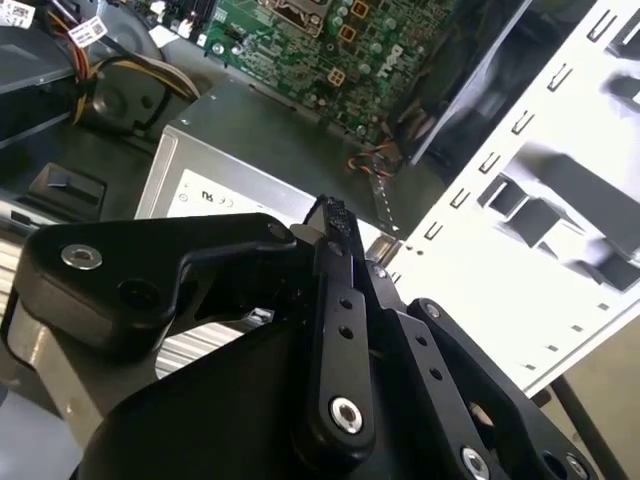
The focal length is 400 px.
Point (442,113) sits 7.7 in from the camera.
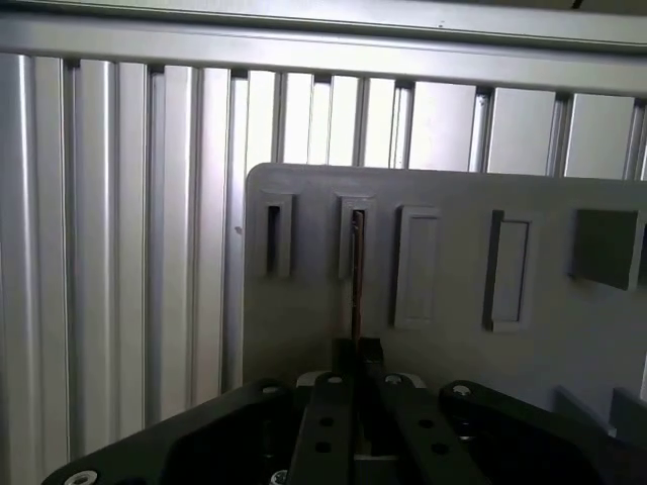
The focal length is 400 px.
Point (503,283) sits 7.4 in from the camera.
